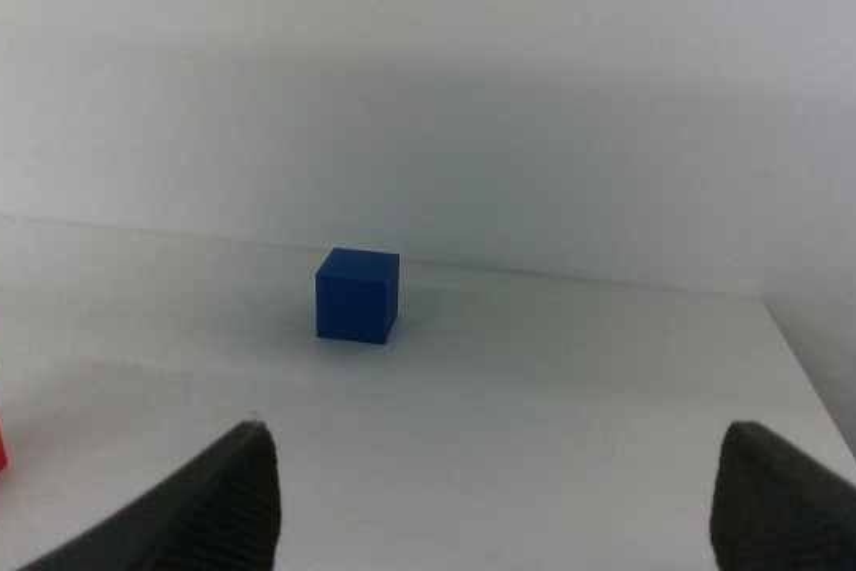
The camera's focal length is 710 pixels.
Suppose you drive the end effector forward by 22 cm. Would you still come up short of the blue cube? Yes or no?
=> Yes.
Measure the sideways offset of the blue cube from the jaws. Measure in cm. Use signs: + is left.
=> 7.7
